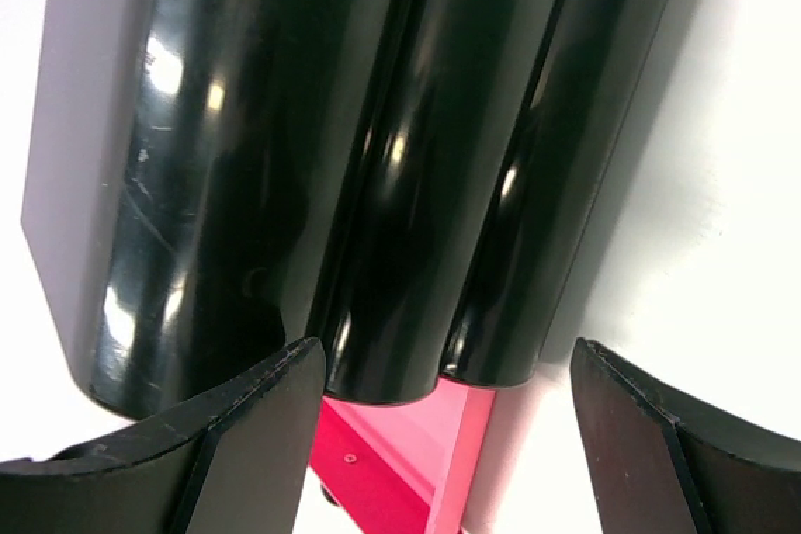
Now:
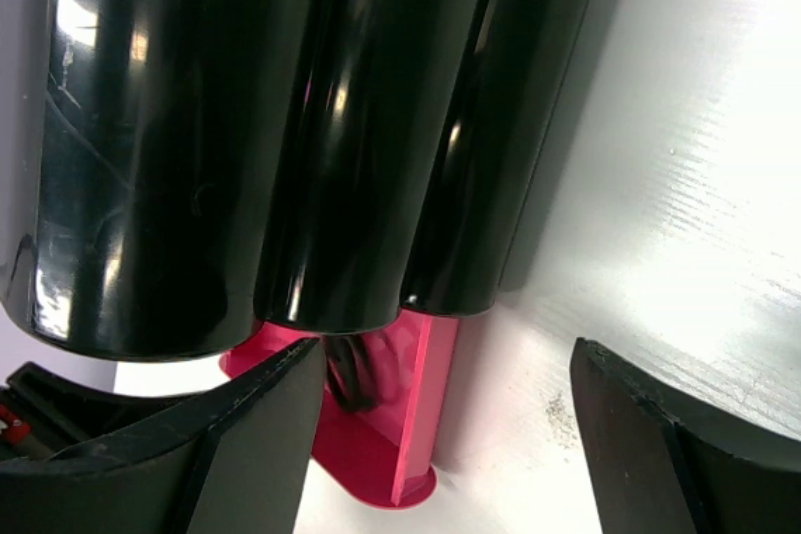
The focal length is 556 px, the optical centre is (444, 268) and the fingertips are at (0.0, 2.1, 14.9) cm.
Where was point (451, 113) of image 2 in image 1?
[509, 155]
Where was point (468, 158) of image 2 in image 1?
[518, 215]
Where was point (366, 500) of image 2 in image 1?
out of view
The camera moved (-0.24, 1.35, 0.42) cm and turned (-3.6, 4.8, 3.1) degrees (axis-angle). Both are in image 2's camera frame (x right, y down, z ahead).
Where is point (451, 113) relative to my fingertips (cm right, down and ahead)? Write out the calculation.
Match in image 1: (509, 155)
Lens distortion: small
Without the rotation = (509, 155) rotated by (3.6, -4.8, -3.1) degrees = (456, 117)
Shift in x = 456 − 451 = 5 px, too small to triangulate
Depth by eye ≈ 19.3 cm
Right of the camera = (x − centre x) × depth / focal length = (451 − 444) × 19.3 / 556 = 0.2 cm
Down from the camera = (y − centre y) × depth / focal length = (113 − 268) × 19.3 / 556 = -5.4 cm
From the fingertips = (right, down, depth) − fingertips = (0.2, -5.4, 19.3) − (0.0, 2.1, 14.9) = (0.2, -7.5, 4.4) cm
Between the fingers? no
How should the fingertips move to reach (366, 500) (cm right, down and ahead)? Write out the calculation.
Match in image 1: out of view, so can't triangulate
Depth by eye ≈ 27.3 cm
Right of the camera = (x − centre x) × depth / focal length = (366 − 444) × 27.3 / 556 = -3.8 cm
Down from the camera = (y − centre y) × depth / focal length = (500 − 268) × 27.3 / 556 = 11.4 cm
From the fingertips = (right, down, depth) − fingertips = (-3.8, 11.4, 27.3) − (0.0, 2.1, 14.9) = (-3.8, 9.3, 12.4) cm
Between the fingers? no
